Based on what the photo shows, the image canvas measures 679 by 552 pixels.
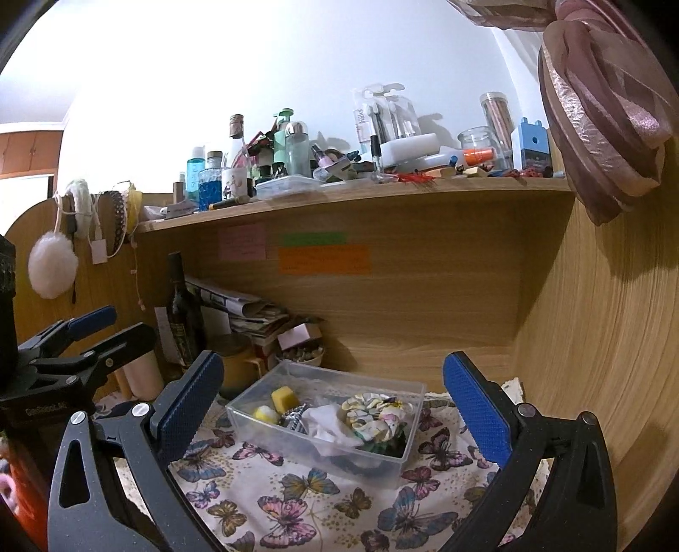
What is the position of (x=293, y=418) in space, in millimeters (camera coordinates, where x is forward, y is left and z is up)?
(340, 56, -195)

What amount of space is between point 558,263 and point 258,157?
0.553m

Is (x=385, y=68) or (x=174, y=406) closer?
(x=174, y=406)

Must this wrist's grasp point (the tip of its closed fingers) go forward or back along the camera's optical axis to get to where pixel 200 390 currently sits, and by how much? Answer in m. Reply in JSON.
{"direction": "back", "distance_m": 0.044}

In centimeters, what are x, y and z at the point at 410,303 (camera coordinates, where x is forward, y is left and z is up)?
(50.4, -15.3, -4.1)

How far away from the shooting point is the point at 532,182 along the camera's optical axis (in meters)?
0.211

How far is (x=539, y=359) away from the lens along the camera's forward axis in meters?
0.306

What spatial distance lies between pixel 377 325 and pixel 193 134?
2.366 ft

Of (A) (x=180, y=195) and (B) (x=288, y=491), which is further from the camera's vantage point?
(A) (x=180, y=195)

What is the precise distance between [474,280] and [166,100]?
1061mm

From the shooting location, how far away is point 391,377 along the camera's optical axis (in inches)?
21.56

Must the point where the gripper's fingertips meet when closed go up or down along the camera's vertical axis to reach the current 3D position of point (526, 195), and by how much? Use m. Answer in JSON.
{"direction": "up", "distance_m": 0.150}

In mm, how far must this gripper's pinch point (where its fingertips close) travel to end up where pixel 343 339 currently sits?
446

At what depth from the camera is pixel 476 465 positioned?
246 millimetres

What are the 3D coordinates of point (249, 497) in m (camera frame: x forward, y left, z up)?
(0.233, 0.103, -0.267)

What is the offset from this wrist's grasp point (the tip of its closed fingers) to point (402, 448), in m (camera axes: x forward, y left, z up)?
(0.141, -0.086, -0.169)

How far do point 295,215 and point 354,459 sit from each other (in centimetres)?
45.7

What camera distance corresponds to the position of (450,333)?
0.488m

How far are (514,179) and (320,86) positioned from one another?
1.530 feet

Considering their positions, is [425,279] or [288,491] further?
[425,279]

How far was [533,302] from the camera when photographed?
351 millimetres

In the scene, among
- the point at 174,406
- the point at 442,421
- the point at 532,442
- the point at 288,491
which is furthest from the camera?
the point at 442,421

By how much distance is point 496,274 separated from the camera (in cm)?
43.2

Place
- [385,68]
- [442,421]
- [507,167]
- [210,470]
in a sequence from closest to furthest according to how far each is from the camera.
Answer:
[210,470], [507,167], [442,421], [385,68]

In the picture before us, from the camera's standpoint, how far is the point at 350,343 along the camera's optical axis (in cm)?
56.3

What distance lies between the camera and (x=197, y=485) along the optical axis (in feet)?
0.782

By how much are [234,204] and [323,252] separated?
0.235 meters
